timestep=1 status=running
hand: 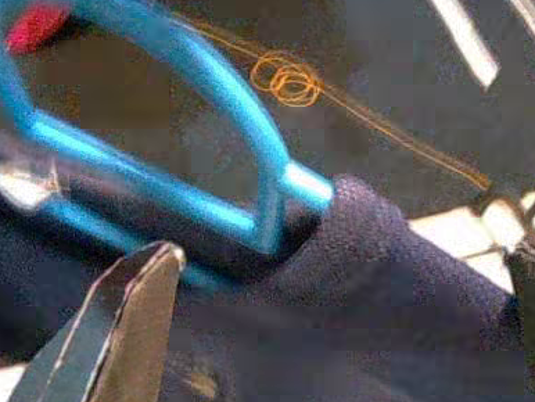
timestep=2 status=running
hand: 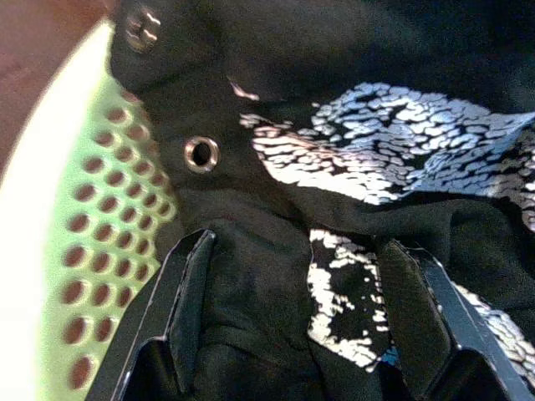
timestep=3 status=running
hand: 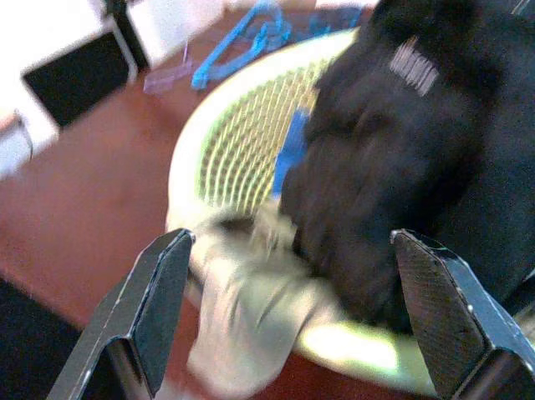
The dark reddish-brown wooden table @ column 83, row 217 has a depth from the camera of 373 mm.
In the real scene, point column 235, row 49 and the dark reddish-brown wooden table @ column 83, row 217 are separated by 413 mm, point to point.
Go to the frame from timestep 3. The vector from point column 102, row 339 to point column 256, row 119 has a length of 253 mm.
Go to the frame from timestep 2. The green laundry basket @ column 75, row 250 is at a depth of 117 mm.
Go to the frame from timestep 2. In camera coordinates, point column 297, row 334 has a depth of 98 mm.
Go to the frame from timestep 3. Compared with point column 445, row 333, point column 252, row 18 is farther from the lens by 630 mm.
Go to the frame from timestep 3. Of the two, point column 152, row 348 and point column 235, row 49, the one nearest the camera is point column 152, row 348.
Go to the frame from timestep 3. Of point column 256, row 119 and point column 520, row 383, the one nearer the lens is point column 520, row 383.
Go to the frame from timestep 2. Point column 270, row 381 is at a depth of 97 mm.
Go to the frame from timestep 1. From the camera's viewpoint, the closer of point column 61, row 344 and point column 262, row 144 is point column 61, row 344.
